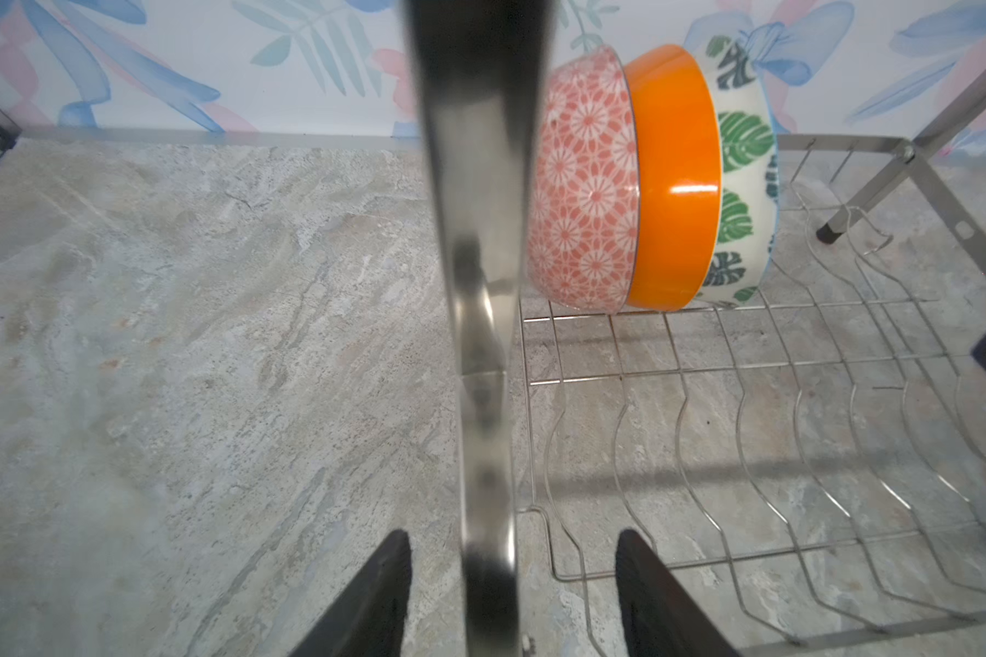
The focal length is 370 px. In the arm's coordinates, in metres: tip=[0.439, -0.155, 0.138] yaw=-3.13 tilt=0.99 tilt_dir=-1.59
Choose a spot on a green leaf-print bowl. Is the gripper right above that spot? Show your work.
Green leaf-print bowl: at (739, 99)
Spot straight below the gripper: (514, 550)
Gap right in the picture ≈ 0.086 m
Gap up in the picture ≈ 0.142 m
Picture right, in the arm's axes = (cos(yaw), sin(yaw)) = (cos(-3.13), sin(-3.13)) = (-1.000, -0.012)
Picture up, in the arm's axes = (-sin(yaw), cos(yaw)) = (0.012, -1.000)
Move = gap right · picture right + gap up · picture up = 0.086 · (-1.000, -0.012) + 0.142 · (0.012, -1.000) = (-0.084, -0.143) m
Goal = tip + move = (0.439, -0.155) + (-0.084, -0.143) = (0.355, -0.298) m
Length of the move = √((-0.084)² + (-0.143)²) = 0.166 m
Lined up (within 0.02 m)? 0.166 ≥ 0.02, so no
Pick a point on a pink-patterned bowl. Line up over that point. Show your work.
Pink-patterned bowl: at (582, 240)
Spot straight below the gripper: (514, 550)
Gap right in the picture ≈ 0.028 m
Gap up in the picture ≈ 0.104 m
Picture right, in the arm's axes = (cos(yaw), sin(yaw)) = (cos(-3.13), sin(-3.13)) = (-1.000, -0.012)
Picture up, in the arm's axes = (-sin(yaw), cos(yaw)) = (0.012, -1.000)
Move = gap right · picture right + gap up · picture up = 0.028 · (-1.000, -0.012) + 0.104 · (0.012, -1.000) = (-0.027, -0.104) m
Goal = tip + move = (0.439, -0.155) + (-0.027, -0.104) = (0.412, -0.259) m
Length of the move = √((-0.027)² + (-0.104)²) = 0.107 m
Lined up before the move (within 0.02 m)? 0.107 ≥ 0.02, so no
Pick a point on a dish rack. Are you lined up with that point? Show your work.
Dish rack: at (808, 448)
Spot straight below the gripper: (514, 550)
Gap right in the picture ≈ 0.201 m
Gap up in the picture ≈ 0.059 m
Picture right, in the arm's axes = (cos(yaw), sin(yaw)) = (cos(-3.13), sin(-3.13)) = (-1.000, -0.012)
Picture up, in the arm's axes = (-sin(yaw), cos(yaw)) = (0.012, -1.000)
Move = gap right · picture right + gap up · picture up = 0.201 · (-1.000, -0.012) + 0.059 · (0.012, -1.000) = (-0.200, -0.061) m
Goal = tip + move = (0.439, -0.155) + (-0.200, -0.061) = (0.239, -0.216) m
Length of the move = √((-0.200)² + (-0.061)²) = 0.209 m
Lined up (within 0.02 m)? 0.209 ≥ 0.02, so no
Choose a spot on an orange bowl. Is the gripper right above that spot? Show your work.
Orange bowl: at (677, 126)
Spot straight below the gripper: (514, 550)
Gap right in the picture ≈ 0.063 m
Gap up in the picture ≈ 0.134 m
Picture right, in the arm's axes = (cos(yaw), sin(yaw)) = (cos(-3.13), sin(-3.13)) = (-1.000, -0.012)
Picture up, in the arm's axes = (-sin(yaw), cos(yaw)) = (0.012, -1.000)
Move = gap right · picture right + gap up · picture up = 0.063 · (-1.000, -0.012) + 0.134 · (0.012, -1.000) = (-0.061, -0.135) m
Goal = tip + move = (0.439, -0.155) + (-0.061, -0.135) = (0.378, -0.290) m
Length of the move = √((-0.061)² + (-0.135)²) = 0.148 m
Lined up (within 0.02 m)? 0.148 ≥ 0.02, so no
